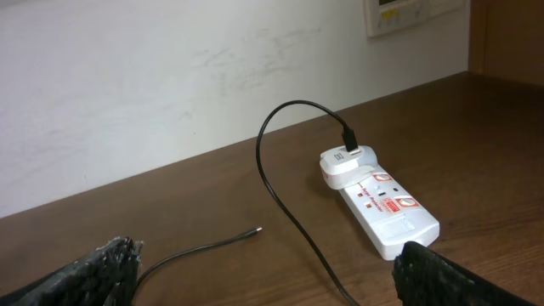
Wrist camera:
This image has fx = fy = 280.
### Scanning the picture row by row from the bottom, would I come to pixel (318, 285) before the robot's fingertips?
Yes.

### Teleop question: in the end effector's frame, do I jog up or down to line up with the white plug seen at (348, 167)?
To aim directly at the white plug seen at (348, 167), the end effector must shift, in its own frame, down.

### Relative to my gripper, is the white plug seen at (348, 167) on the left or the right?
Aligning the TCP with the white plug seen at (348, 167) requires a shift to the right.

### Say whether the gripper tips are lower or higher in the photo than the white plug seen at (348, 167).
The gripper tips are lower in the photo.

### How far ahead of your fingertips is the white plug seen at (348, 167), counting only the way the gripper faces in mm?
Moving straight along its axis, the tool tip reaches the level of the white plug seen at (348, 167) after 235 millimeters.

